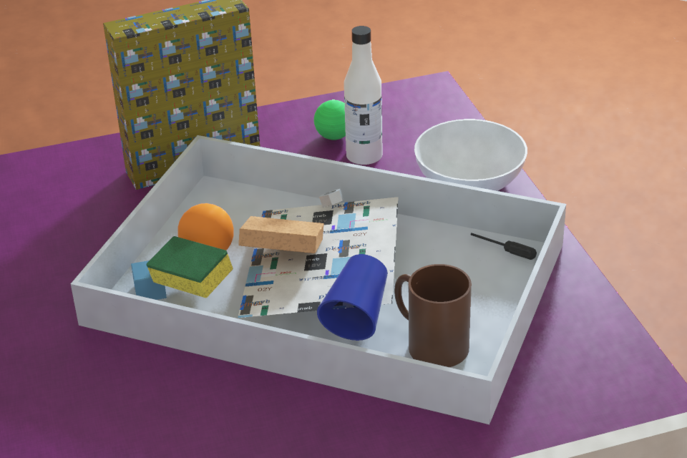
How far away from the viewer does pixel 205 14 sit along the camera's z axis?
2051 millimetres

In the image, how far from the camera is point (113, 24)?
6.671 ft

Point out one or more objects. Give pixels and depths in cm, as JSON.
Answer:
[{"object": "nut", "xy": [331, 197], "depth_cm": 202.3}, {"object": "box", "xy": [281, 235], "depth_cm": 187.0}]

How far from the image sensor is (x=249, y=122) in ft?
7.148

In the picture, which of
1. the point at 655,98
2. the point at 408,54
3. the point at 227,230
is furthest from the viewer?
the point at 408,54

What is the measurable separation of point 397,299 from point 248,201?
389mm

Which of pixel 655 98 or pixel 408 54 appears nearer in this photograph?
pixel 655 98

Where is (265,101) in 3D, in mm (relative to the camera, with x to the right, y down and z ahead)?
(-220, -362, 3796)

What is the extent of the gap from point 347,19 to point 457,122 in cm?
205.5

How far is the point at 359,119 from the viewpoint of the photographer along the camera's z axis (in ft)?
7.050

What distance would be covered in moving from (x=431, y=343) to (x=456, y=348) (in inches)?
1.44

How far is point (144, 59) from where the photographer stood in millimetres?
2037

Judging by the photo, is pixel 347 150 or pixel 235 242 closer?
pixel 235 242

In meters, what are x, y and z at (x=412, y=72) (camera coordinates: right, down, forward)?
(0.201, -0.455, 3.901)

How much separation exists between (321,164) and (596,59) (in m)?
2.043

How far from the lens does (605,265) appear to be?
10.332ft

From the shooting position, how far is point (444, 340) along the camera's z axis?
176.6cm

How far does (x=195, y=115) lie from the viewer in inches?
83.84
